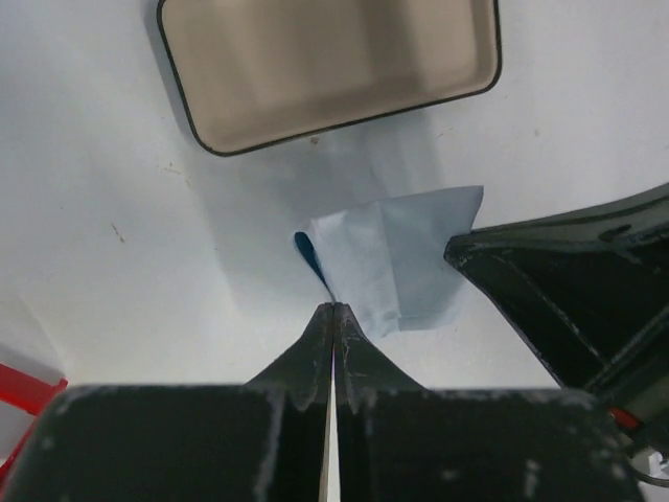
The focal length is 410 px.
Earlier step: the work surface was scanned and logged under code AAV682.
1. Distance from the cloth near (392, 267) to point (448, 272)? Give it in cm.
about 2.7 centimeters
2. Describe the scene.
A white surface is seen from above, with a tan, dark-rimmed item at the top and a folded pale cloth in the middle. Dark gripper parts reach in from the bottom and the right. Something red is partly visible at the lower left.
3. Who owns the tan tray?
I can't tell who owns it from the photo.
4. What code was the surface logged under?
The surface was logged under code AAV682.
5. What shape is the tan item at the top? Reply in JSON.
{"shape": "rectangle with rounded corners"}
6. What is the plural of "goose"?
Geese
